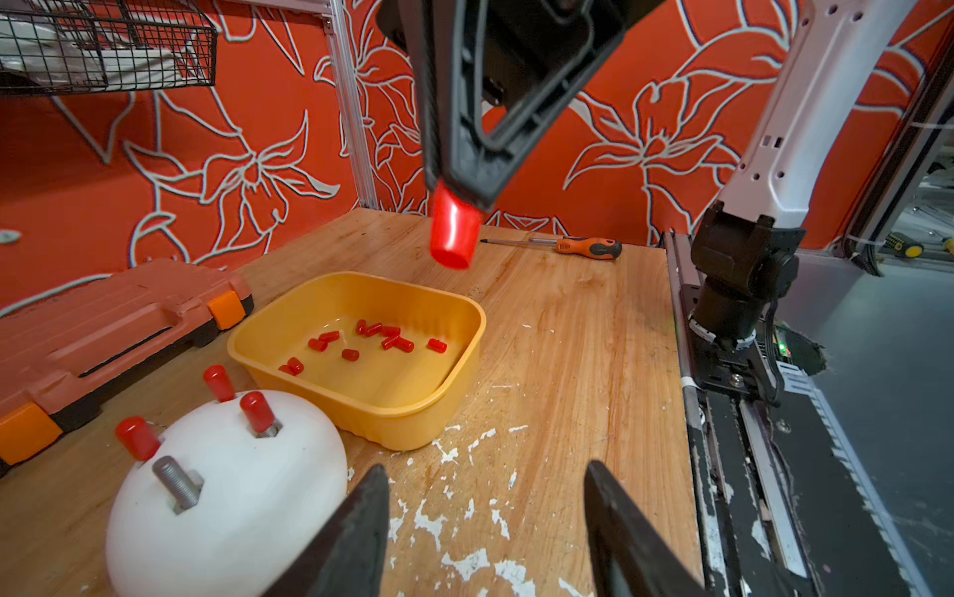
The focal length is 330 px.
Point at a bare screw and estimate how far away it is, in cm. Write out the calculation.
Pixel: (167, 469)
Edge pixels: (160, 457), (195, 505)
Span in pixels = √((195 - 160)² + (505 - 457)²) = 59 px
Actual span ≈ 2.7 cm
Depth = focal length × actual span / span in pixels = 330 × 2.7 / 59 = 15.1 cm
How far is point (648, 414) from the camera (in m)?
0.326
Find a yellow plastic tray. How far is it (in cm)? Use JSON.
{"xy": [392, 396], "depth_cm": 34.8}
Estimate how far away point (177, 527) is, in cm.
15.5
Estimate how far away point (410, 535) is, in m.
0.244
